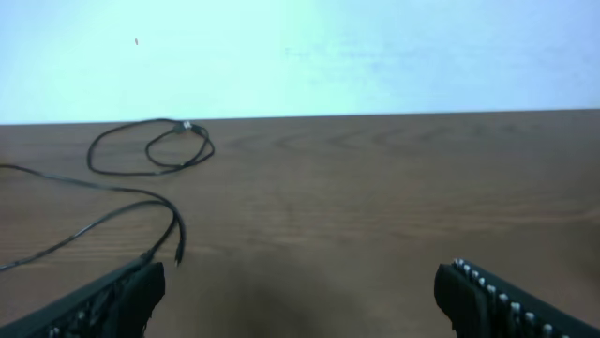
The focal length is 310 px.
Relative to the camera, the spot at (262, 166) sits at a depth of 55cm.
From the viewpoint of this photo, the spot at (352, 65) is 63cm away.
As the crow flies, the spot at (262, 166) to the spot at (381, 242) is 24cm.
Along the camera's viewing axis, the spot at (307, 244) is 43cm out.
